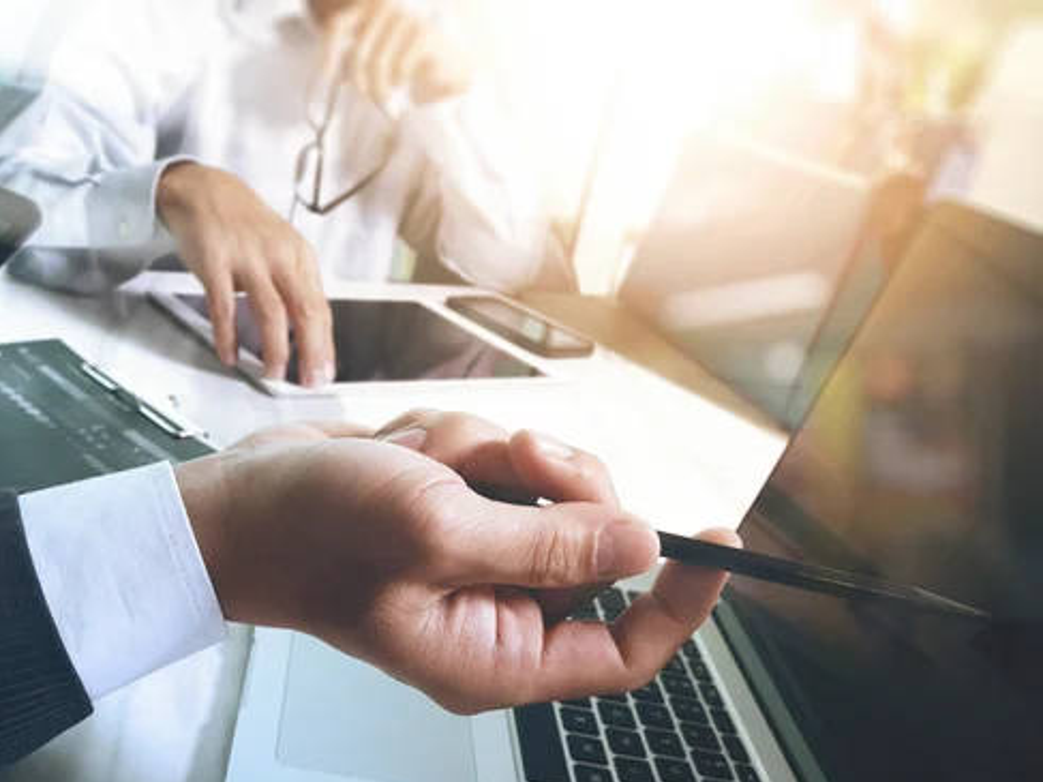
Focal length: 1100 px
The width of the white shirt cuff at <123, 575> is 6.7cm.
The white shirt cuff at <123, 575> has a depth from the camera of 36.7cm.
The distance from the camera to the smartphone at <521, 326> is 68.2cm.
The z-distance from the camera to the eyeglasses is 75.2cm.
